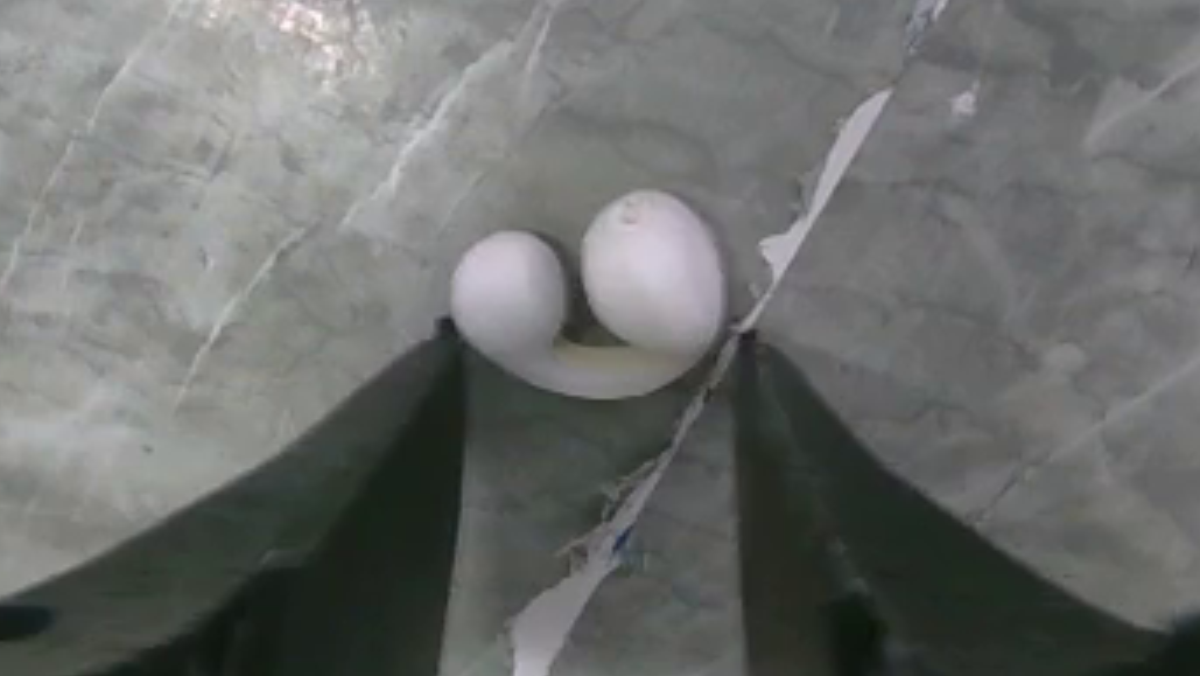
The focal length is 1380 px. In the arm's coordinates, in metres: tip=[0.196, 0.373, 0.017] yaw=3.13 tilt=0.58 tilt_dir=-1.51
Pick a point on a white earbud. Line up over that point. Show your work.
White earbud: at (652, 250)
Going straight down, the gripper lands at: (594, 366)
Error right in the picture ≈ 0.007 m
Error up in the picture ≈ 0.014 m
Picture right, in the arm's axes = (cos(yaw), sin(yaw)) = (cos(3.13), sin(3.13)) = (-1.000, 0.012)
Picture up, in the arm's axes = (-sin(yaw), cos(yaw)) = (-0.012, -1.000)
Move = error right · picture right + error up · picture up = 0.007 · (-1.000, 0.012) + 0.014 · (-0.012, -1.000) = (-0.007, -0.014) m
New position = tip + move = (0.196, 0.373) + (-0.007, -0.014) = (0.189, 0.359) m
Distance to move = √((-0.007)² + (-0.014)²) = 0.016 m
Lined up before the move (within 0.02 m)? 0.016 < 0.02, so yes
